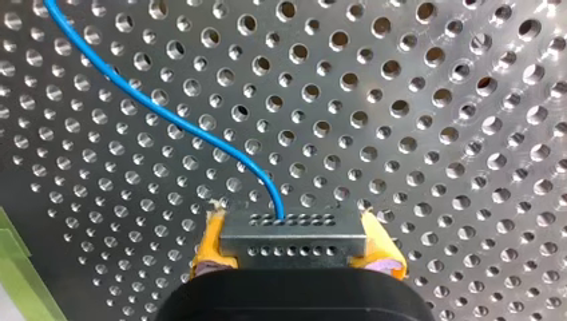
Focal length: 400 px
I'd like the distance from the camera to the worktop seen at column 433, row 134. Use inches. 8.1 inches
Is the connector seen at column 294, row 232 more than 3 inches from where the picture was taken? yes
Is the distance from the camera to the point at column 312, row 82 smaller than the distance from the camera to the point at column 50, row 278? yes
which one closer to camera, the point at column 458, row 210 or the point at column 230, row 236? the point at column 230, row 236
